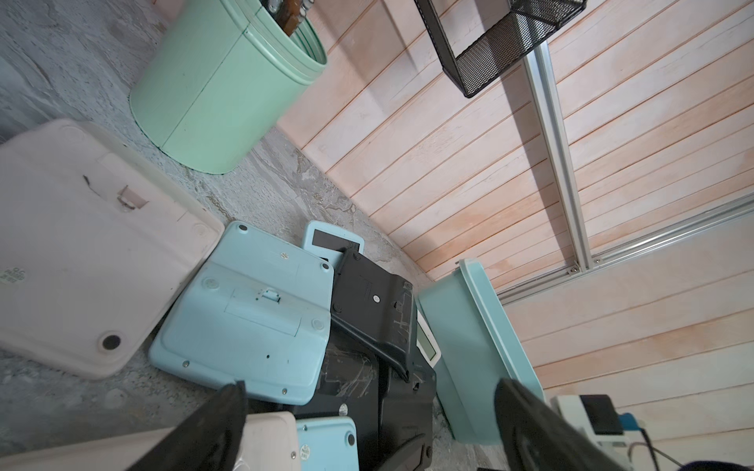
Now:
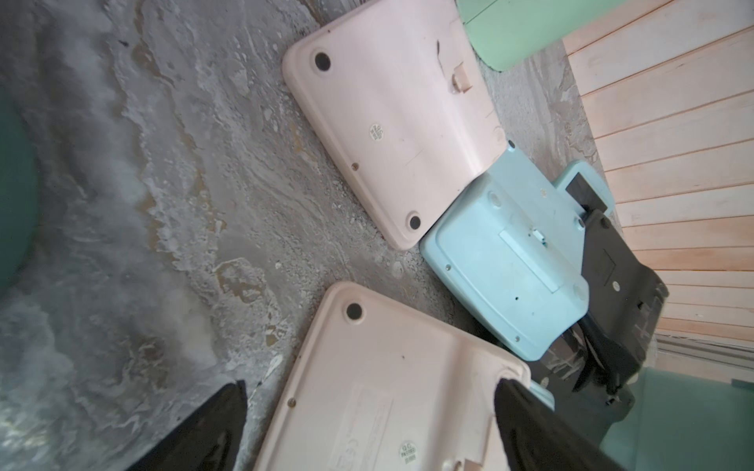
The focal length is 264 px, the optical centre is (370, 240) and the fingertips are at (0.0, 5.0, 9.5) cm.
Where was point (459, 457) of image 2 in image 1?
out of view
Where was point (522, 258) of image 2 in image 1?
[257, 321]
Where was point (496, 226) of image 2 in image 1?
[219, 305]
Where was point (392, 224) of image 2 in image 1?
[75, 358]
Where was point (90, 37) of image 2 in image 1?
out of view
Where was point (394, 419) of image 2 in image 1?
out of view
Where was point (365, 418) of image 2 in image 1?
out of view
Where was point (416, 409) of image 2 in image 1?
out of view
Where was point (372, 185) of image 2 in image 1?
[25, 330]
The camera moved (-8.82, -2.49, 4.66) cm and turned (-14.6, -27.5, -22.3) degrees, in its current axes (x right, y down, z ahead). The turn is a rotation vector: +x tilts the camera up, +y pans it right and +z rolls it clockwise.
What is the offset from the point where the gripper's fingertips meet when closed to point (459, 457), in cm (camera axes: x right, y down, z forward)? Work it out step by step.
In image 1: out of view, so can't triangulate
Estimated depth ≈ 12.1 cm
Right of the camera ≈ 4.1 cm
Down from the camera ≈ 9.3 cm
From the fingertips = (right, down, depth) − fingertips = (4.1, 9.3, 12.1) − (0.0, 5.0, 9.5) = (4.1, 4.3, 2.6) cm
Would closing now pinch that exact spot? no
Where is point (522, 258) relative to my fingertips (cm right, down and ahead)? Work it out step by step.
In image 1: (257, 321)
Lens distortion: small
Without the rotation = (257, 321) rotated by (14.6, 27.5, 22.3) degrees = (382, 228)
Disparity in x = 382 − 522 = -140 px
Pixels from centre = 382 − 370 = 12 px
Depth = (focal length × move right − pixels from centre × move ahead) ÷ disparity = (264 × (-8.82) − 12 × 4.66) ÷ (-140) = (-2328.48 − 55.92) ÷ (-140) = -2384.4 ÷ (-140) = 17.0 cm
Right of the camera = (x − centre x) × depth ÷ focal length = (522 − 370) × 17.0 ÷ 264 = 9.8 cm
Down from the camera = (y − centre y) × depth ÷ focal length = (258 − 240) × 17.0 ÷ 264 = 1.2 cm
From the fingertips = (right, down, depth) − fingertips = (9.8, 1.2, 17.0) − (0.0, 5.0, 9.5) = (9.8, -3.8, 7.5) cm
Would closing now pinch that exact spot? no
